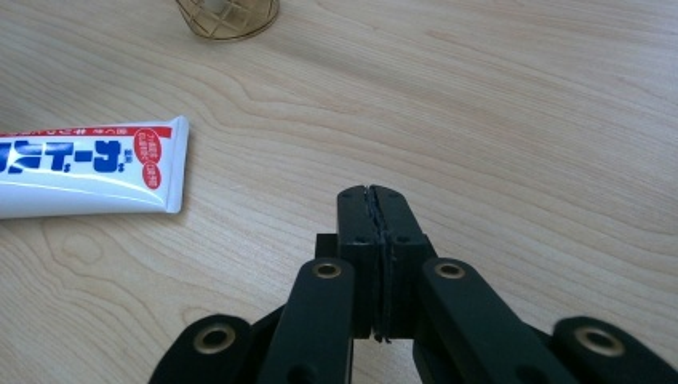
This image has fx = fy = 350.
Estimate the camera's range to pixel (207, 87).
224 mm
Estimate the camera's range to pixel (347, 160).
183 mm
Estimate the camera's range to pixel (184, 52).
247 mm
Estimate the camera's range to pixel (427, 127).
191 mm
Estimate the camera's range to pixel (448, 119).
193 mm
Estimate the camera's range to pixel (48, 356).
140 mm
